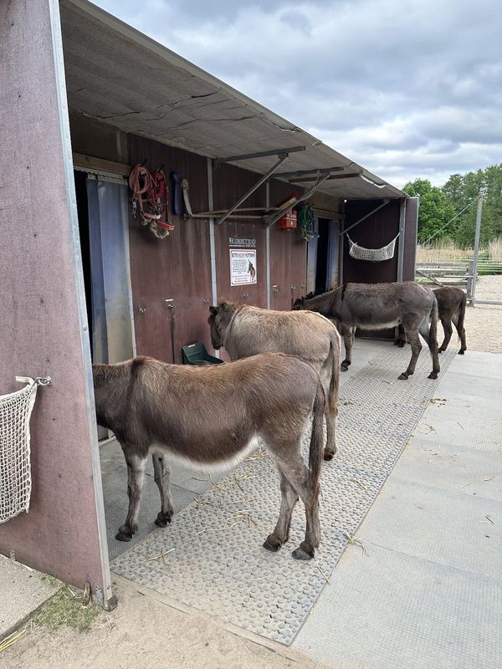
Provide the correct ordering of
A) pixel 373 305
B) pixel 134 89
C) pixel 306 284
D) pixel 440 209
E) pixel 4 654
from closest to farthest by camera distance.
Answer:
pixel 4 654, pixel 134 89, pixel 373 305, pixel 306 284, pixel 440 209

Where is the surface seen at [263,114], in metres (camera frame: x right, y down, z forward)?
(0.09, -1.56, 2.95)

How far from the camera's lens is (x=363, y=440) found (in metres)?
3.93

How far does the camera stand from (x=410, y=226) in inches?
310

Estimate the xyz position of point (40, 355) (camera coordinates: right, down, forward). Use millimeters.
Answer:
(-979, 99, 1935)

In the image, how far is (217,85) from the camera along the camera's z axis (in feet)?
8.05

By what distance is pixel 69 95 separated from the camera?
2.87m

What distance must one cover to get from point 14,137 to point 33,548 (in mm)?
2014

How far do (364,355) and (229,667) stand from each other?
594cm

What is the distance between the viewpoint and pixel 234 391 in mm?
2289

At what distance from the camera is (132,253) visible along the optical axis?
3.90 metres

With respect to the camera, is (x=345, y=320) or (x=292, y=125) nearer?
(x=292, y=125)

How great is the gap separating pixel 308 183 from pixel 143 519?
5.70m

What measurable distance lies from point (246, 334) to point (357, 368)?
9.82ft

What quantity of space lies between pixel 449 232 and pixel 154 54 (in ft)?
147

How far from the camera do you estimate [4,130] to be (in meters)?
1.84

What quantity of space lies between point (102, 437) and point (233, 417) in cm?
216

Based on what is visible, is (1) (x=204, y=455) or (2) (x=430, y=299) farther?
(2) (x=430, y=299)

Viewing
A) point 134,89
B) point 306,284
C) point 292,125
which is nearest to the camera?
point 134,89

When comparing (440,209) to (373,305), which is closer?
(373,305)

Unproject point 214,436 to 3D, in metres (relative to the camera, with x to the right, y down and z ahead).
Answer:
(-0.20, 0.55, 2.24)

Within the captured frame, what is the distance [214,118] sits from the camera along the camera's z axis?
10.6 feet

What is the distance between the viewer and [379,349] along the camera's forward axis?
766 centimetres
